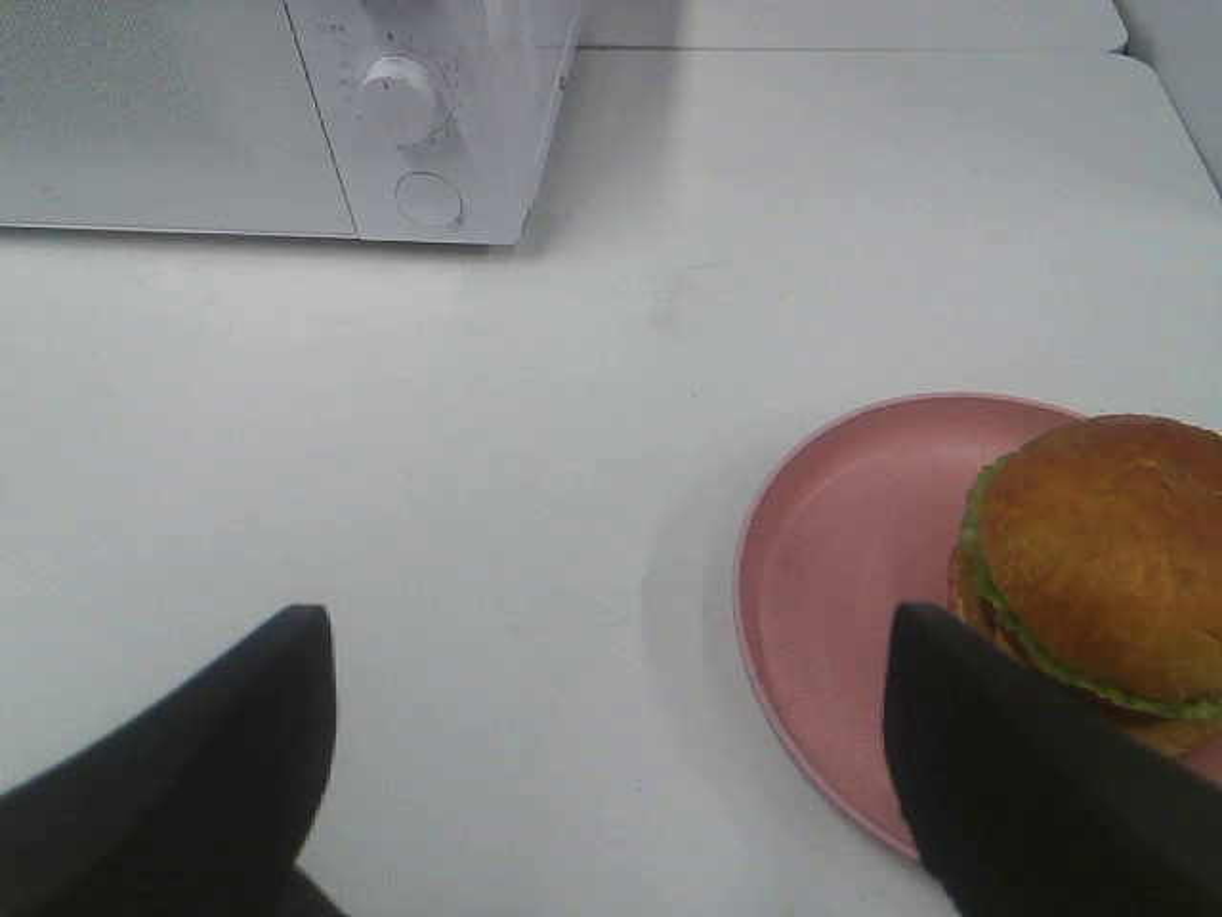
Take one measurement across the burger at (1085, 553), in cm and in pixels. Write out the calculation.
Physical size ~ 9.3 cm
Endpoints: (1085, 419), (1085, 694)
Apparent size = 694 - 419 = 275 px
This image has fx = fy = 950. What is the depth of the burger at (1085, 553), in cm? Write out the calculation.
Depth = focal length * physical size / apparent size = 950 * 9.3 / 275 = 32.1 cm
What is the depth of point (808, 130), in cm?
61.8
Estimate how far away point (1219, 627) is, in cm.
27.9
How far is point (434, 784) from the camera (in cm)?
35.8
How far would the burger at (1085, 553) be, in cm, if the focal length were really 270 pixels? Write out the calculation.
Depth = focal length * physical size / apparent size = 270 * 9.3 / 275 = 9.1 cm
